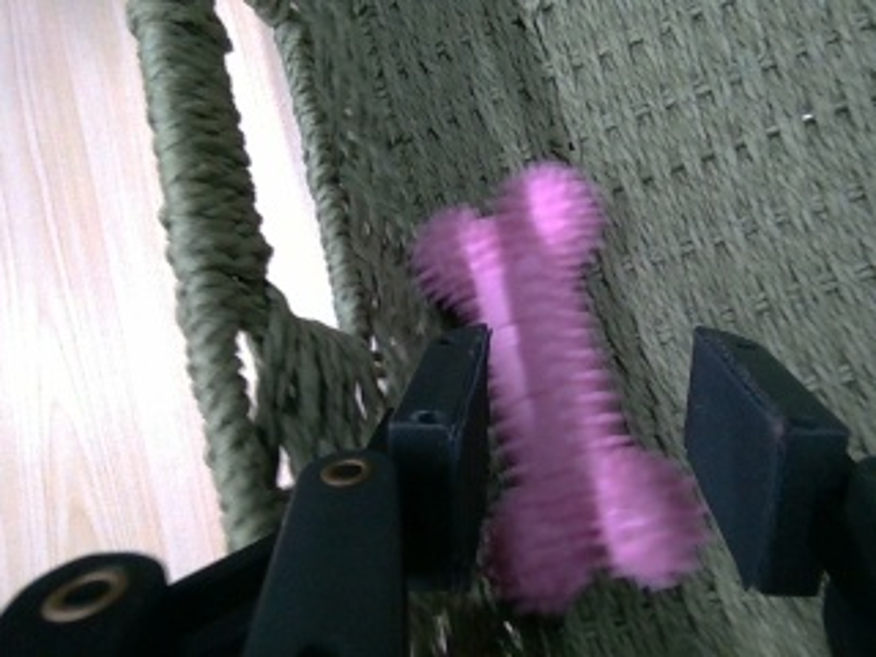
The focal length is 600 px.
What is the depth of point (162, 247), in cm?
23.8
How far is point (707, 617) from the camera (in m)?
0.17
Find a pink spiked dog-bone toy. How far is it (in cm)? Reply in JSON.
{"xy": [598, 510], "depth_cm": 14.7}
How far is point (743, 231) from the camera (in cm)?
18.2
